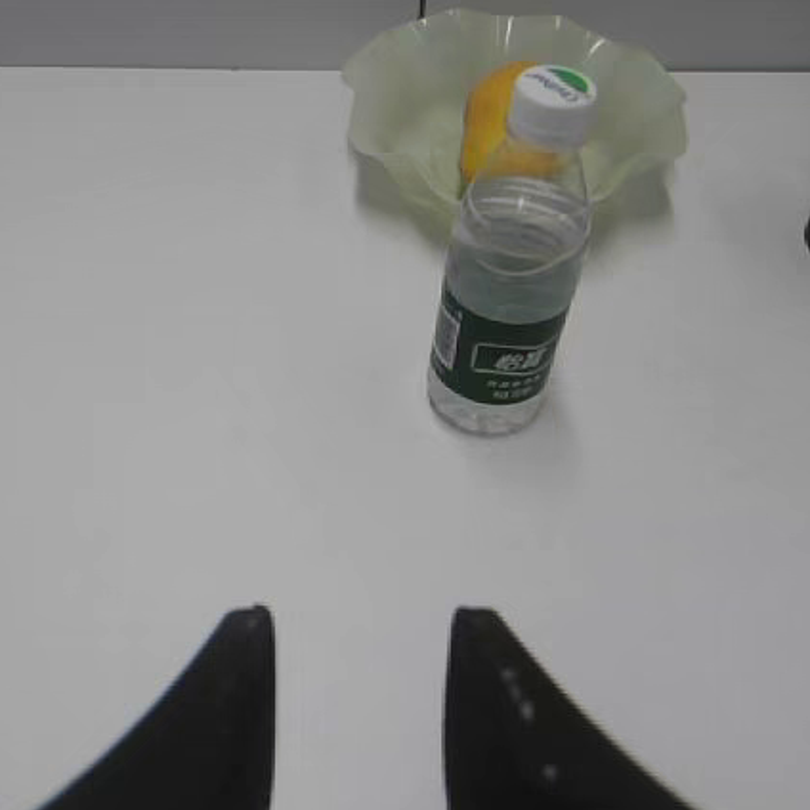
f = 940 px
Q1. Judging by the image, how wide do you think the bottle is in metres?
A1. 0.053 m

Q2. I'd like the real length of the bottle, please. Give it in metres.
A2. 0.167 m

